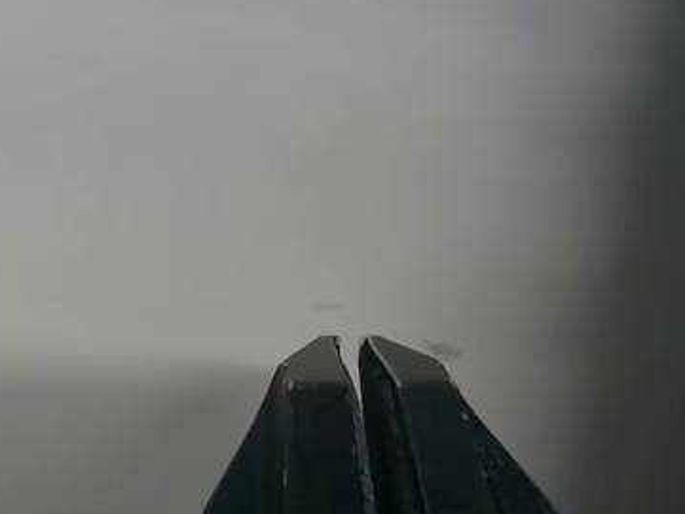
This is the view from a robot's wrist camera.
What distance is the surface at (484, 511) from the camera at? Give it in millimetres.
Around 64 millimetres.
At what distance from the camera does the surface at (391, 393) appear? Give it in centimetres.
The depth is 7.6 centimetres.
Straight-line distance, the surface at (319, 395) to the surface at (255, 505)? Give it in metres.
Approximately 0.014 metres.
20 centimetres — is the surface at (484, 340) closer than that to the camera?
Yes.
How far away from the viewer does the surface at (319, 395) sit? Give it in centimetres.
About 7.4 centimetres.
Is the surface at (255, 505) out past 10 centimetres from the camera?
No.
